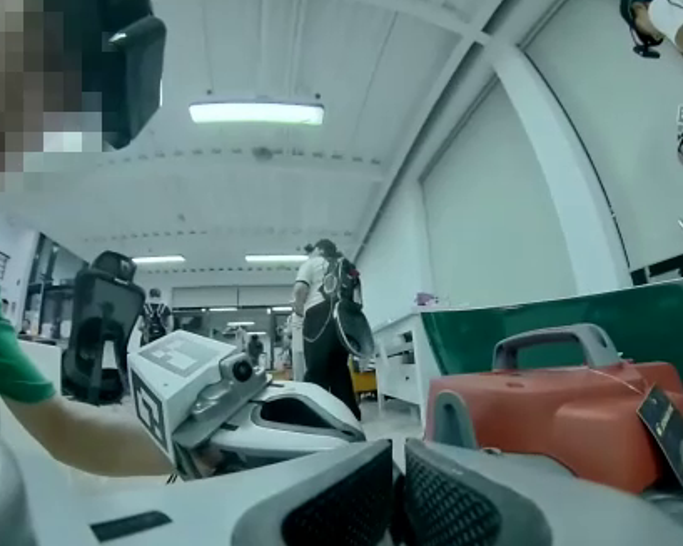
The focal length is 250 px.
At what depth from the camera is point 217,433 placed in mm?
155

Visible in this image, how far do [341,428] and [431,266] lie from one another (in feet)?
8.37

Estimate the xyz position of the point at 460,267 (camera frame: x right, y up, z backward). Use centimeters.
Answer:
(101.7, 6.6, -203.8)

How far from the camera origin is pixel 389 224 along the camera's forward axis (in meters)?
3.45

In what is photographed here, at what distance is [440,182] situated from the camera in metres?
2.47

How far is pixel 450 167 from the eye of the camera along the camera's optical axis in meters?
2.30

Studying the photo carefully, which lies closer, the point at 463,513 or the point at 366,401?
the point at 463,513

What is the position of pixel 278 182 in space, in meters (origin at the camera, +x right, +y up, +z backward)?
(-0.879, 1.225, -3.494)

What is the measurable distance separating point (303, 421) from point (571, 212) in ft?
4.48

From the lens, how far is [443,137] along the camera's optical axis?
2.31 m

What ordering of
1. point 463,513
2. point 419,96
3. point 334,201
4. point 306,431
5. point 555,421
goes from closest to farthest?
point 463,513 → point 555,421 → point 306,431 → point 419,96 → point 334,201

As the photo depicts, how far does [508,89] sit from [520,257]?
1.17m

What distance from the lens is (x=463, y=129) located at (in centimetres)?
208.9

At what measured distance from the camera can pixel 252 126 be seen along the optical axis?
258.4 centimetres

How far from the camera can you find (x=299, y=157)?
302.2 centimetres

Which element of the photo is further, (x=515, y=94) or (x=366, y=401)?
(x=366, y=401)

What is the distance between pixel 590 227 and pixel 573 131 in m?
0.66

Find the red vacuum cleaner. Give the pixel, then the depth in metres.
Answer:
[570, 411], 0.085 metres
